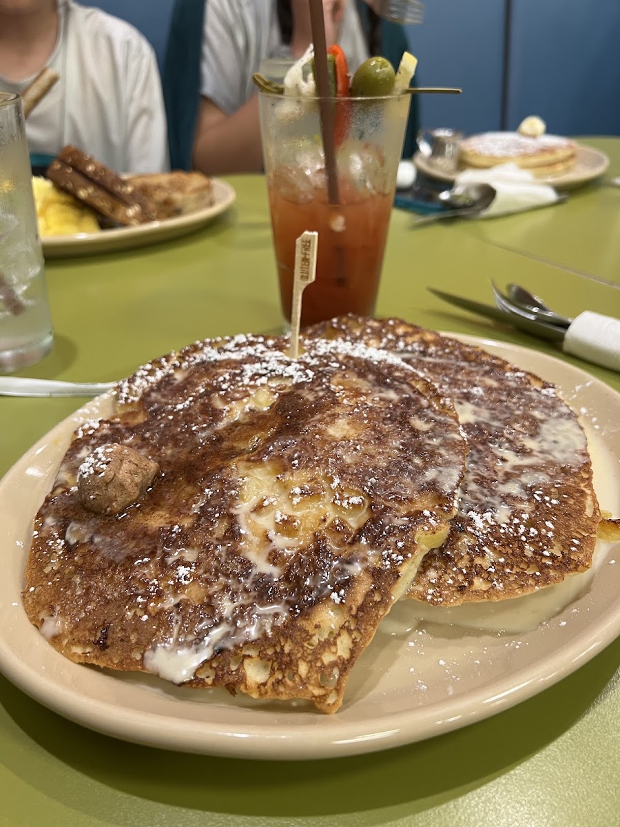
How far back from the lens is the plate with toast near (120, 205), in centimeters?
I'd say 82.0 centimeters.

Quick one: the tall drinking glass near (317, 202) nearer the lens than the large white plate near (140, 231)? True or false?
true

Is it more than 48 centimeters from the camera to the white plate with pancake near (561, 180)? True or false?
true

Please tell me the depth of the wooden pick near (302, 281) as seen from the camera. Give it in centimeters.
The wooden pick near (302, 281) sits about 54.5 centimeters away.

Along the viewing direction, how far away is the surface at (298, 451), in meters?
About 0.480 meters.

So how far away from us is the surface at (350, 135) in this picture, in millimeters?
Roughly 600 millimeters.

